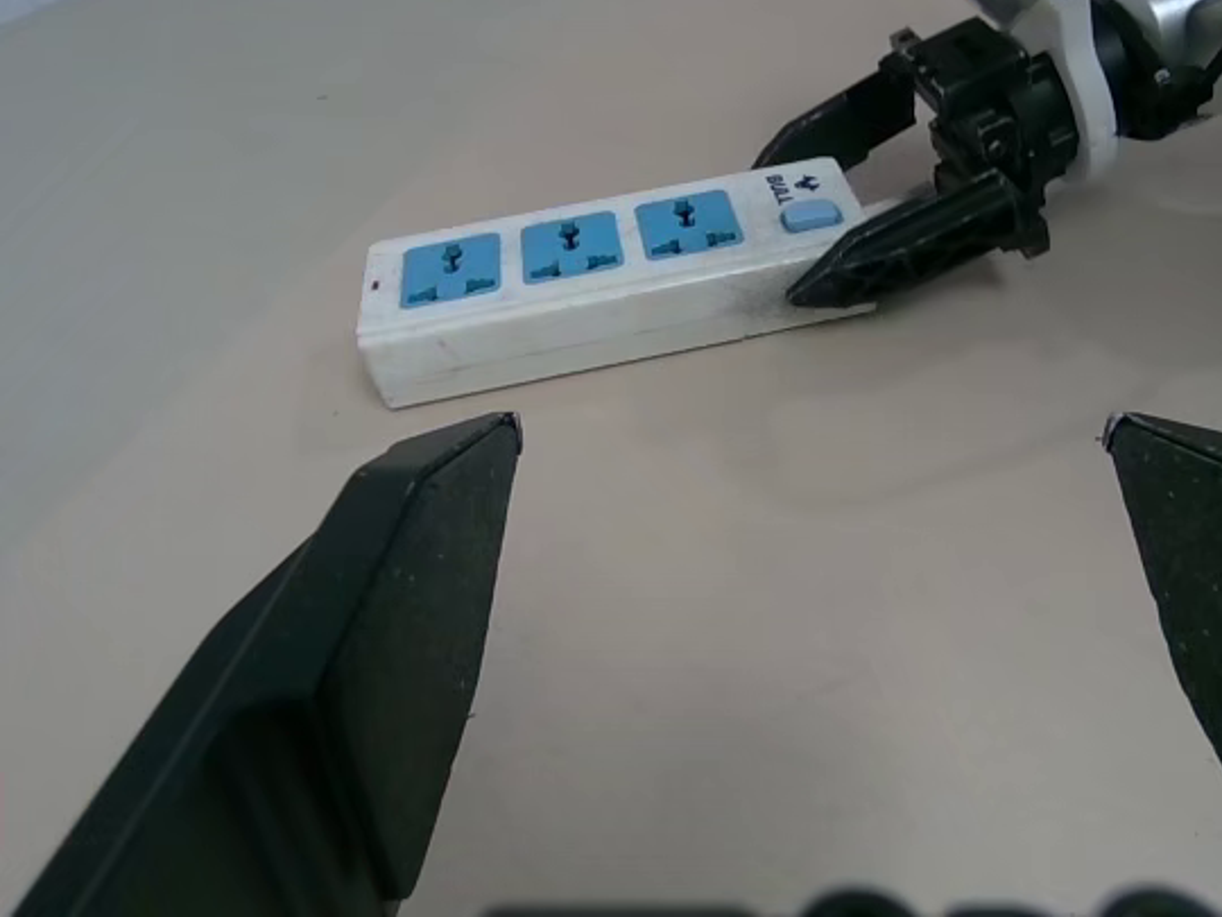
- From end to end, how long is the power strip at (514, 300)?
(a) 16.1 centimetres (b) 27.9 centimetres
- a
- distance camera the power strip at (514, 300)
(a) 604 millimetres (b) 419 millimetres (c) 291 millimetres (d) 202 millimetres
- c
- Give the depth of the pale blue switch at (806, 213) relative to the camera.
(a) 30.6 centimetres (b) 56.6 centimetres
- a
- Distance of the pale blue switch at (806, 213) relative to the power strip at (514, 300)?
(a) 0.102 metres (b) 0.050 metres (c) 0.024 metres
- a
